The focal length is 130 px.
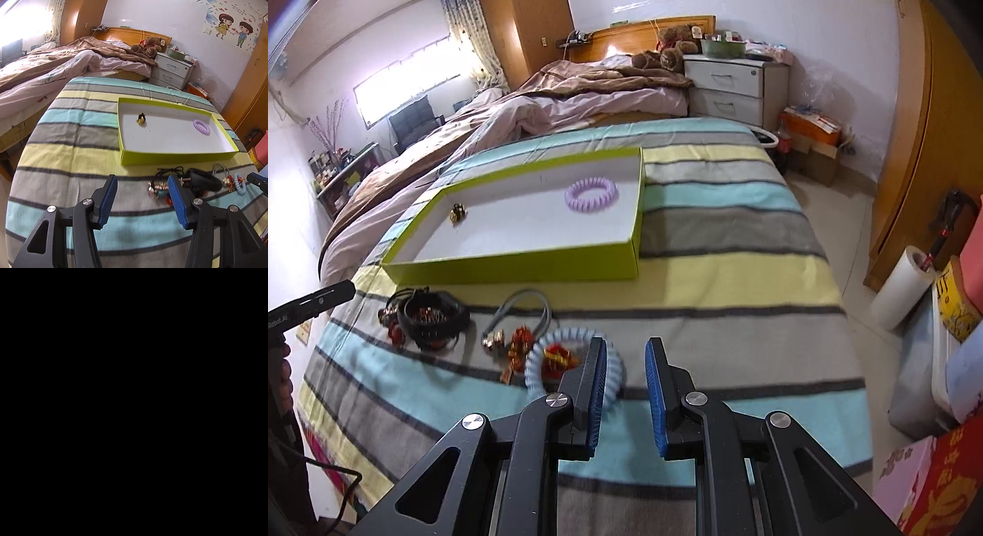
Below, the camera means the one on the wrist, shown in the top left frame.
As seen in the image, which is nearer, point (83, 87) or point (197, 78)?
point (83, 87)

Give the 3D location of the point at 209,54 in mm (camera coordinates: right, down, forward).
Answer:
(940, -1068, 1197)

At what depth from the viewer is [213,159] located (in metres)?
0.223

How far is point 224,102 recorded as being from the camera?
139.1 cm

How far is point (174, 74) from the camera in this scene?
118.9cm

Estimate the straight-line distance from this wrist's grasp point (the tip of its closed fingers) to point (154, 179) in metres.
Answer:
0.057

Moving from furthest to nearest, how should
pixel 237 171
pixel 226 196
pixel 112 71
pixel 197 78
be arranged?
pixel 197 78, pixel 112 71, pixel 237 171, pixel 226 196

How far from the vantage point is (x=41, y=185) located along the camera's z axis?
4.90 inches

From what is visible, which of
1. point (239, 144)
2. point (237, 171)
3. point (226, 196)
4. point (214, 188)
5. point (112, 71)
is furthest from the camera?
point (112, 71)

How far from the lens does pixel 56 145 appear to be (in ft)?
0.573

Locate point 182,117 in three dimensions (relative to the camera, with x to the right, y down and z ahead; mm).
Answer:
(130, -46, 322)

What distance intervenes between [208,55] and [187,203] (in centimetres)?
182.2

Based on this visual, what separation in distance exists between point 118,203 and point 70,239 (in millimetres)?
78

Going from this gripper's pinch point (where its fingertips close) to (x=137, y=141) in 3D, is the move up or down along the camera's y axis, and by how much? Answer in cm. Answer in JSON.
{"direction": "up", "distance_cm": 3.1}

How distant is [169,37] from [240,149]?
1.677 metres

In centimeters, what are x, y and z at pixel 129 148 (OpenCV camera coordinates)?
(-0.7, 2.4, 20.8)

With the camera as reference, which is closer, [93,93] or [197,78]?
[93,93]

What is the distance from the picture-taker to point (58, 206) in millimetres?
116

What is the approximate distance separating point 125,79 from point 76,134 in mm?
306

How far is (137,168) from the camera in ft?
0.606

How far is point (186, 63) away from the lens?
1.083m

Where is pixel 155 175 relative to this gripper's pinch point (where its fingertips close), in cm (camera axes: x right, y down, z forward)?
(2.1, 1.5, 5.0)

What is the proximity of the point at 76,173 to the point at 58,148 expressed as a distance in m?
0.053

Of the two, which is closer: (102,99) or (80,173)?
(80,173)

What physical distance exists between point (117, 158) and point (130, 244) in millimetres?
124

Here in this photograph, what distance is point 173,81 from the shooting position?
1.244m

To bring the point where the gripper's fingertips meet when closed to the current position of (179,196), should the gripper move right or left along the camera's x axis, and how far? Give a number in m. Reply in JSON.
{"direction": "right", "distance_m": 0.022}
